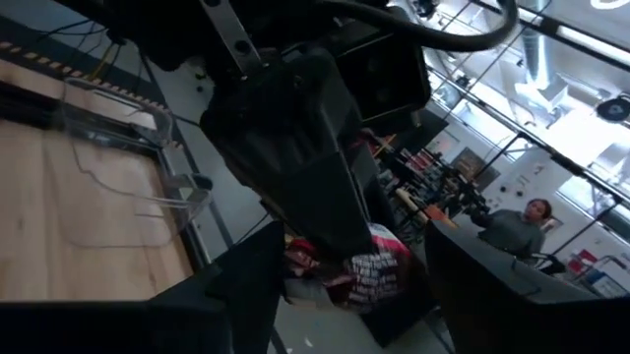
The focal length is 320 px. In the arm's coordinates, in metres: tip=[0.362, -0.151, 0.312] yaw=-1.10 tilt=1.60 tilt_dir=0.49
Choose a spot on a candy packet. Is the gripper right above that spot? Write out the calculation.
Candy packet: at (369, 270)
Going straight down, the gripper lands at: (348, 233)
Offset right in the image ≈ 0.009 m
Offset up in the image ≈ -0.013 m
Image right, in the arm's axes = (cos(yaw), sin(yaw)) = (cos(-1.10), sin(-1.10)) = (0.454, -0.891)
Image up, in the arm's axes = (-sin(yaw), cos(yaw)) = (0.891, 0.454)
Move = offset right × image right + offset up × image up = 0.009 × (0.454, -0.891) + (-0.013) × (0.891, 0.454) = (-0.007, -0.014) m
New position = tip + move = (0.362, -0.151) + (-0.007, -0.014) = (0.355, -0.165) m
Length of the move = √((-0.007)² + (-0.014)²) = 0.016 m
Lined up (within 0.02 m)? 0.016 < 0.02, so yes
